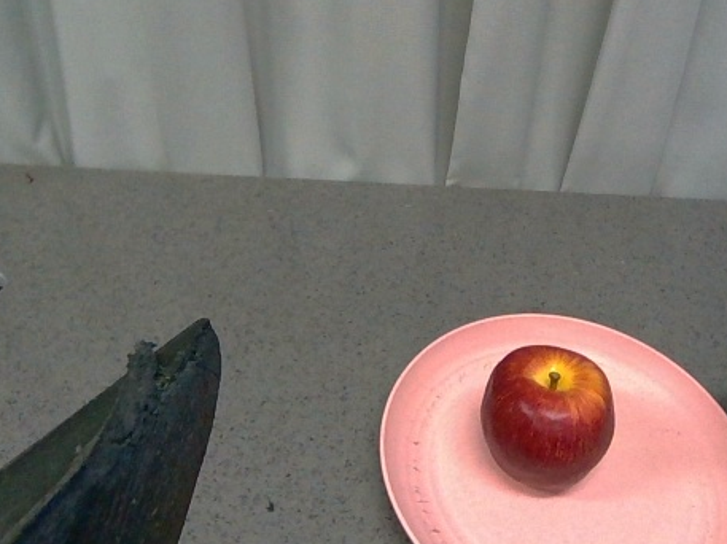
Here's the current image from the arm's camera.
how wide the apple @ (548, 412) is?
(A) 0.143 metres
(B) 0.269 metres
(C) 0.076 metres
(C)
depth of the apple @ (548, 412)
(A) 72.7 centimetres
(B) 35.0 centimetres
(B)
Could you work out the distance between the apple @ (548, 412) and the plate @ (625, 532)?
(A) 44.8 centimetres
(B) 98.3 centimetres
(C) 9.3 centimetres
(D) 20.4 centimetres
(C)
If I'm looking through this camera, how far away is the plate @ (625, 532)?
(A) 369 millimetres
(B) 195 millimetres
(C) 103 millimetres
(A)
